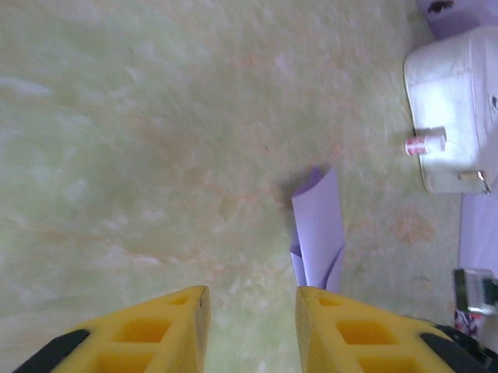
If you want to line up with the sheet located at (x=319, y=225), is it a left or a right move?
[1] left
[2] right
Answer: [2] right
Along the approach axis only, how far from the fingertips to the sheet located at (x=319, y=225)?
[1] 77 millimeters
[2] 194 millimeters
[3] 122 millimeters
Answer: [2] 194 millimeters
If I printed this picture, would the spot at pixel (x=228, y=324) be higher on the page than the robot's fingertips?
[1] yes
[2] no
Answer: [2] no
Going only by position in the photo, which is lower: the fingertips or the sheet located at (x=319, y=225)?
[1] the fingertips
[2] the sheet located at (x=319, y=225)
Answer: [1] the fingertips
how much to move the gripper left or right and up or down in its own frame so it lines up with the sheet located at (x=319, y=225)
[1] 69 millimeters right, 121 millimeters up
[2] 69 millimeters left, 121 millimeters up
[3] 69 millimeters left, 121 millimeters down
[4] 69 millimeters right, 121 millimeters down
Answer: [4] 69 millimeters right, 121 millimeters down
